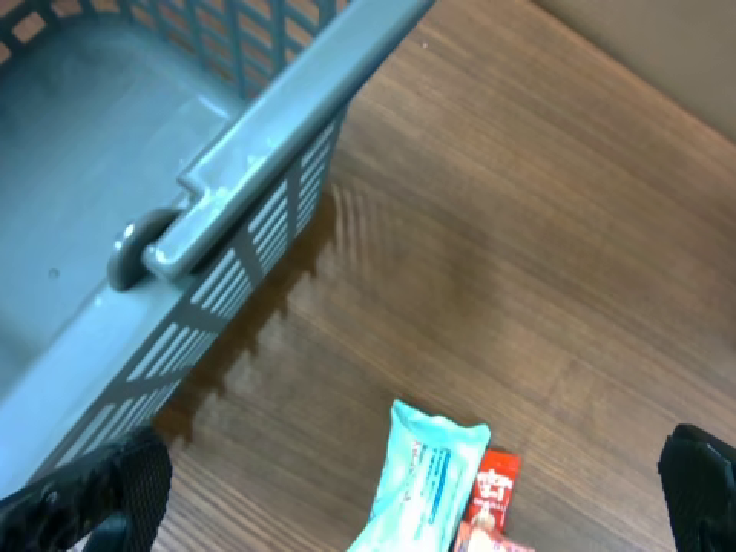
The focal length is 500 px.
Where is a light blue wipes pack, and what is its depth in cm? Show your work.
Pixel: (436, 450)
Opposite edges: (382, 477), (466, 502)
Apparent size = sqrt((466 - 382)^2 + (502 - 477)^2) = 88 px
True size ≈ 6.4 cm
Distance = focal length * true size / apparent size = 500 * 6.4 / 88 = 36.4 cm
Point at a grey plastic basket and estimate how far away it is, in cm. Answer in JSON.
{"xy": [95, 132], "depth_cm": 36.3}
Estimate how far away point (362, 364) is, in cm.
38.7
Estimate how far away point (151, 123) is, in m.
0.372
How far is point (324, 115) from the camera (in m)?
0.144
